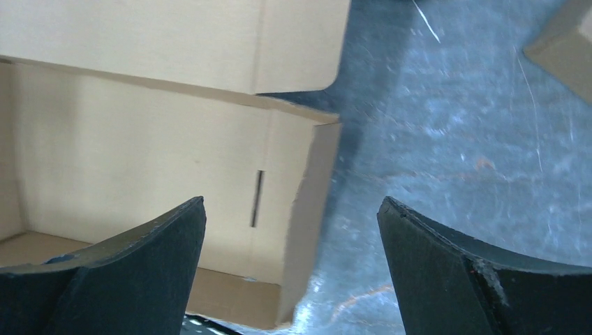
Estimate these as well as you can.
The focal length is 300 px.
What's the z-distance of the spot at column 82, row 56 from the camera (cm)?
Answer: 21.1 cm
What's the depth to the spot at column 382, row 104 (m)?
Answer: 0.314 m
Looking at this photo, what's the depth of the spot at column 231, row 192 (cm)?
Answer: 29.7 cm
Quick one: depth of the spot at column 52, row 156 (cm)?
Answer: 30.6 cm
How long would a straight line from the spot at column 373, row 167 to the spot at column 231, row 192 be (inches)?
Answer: 5.8 in
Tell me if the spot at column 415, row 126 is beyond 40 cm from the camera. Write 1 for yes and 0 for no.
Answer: 0
